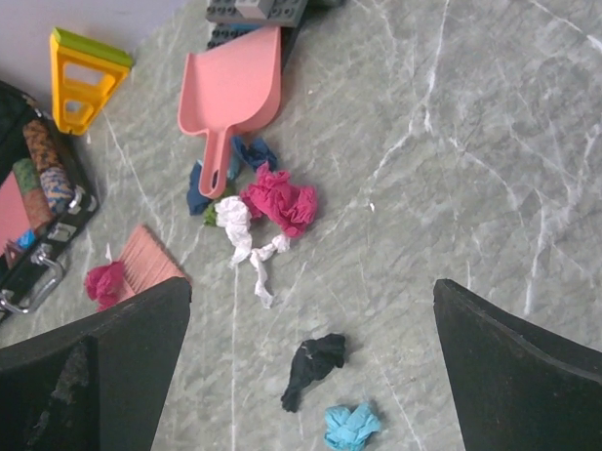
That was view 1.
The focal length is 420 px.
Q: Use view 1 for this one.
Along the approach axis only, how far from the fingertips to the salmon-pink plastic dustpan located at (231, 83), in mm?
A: ~372 millimetres
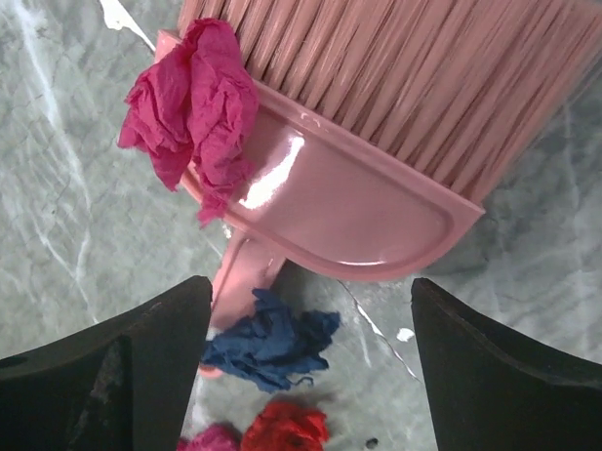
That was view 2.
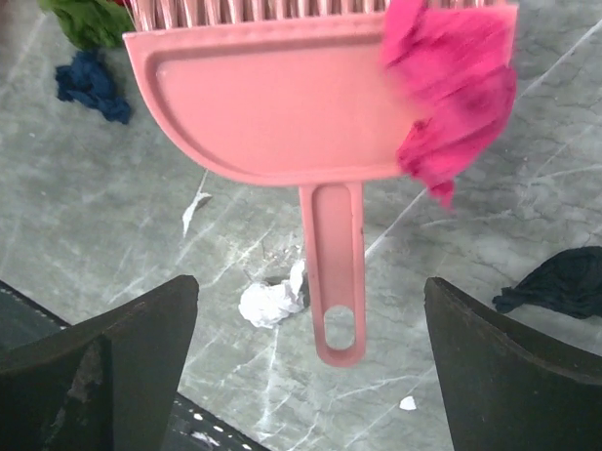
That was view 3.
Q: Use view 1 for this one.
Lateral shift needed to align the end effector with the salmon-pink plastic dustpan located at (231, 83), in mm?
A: 107 millimetres to the left
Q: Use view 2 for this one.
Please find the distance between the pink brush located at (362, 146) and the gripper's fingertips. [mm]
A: ~51 millimetres
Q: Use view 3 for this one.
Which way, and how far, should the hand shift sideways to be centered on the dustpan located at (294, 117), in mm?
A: 4 millimetres to the left
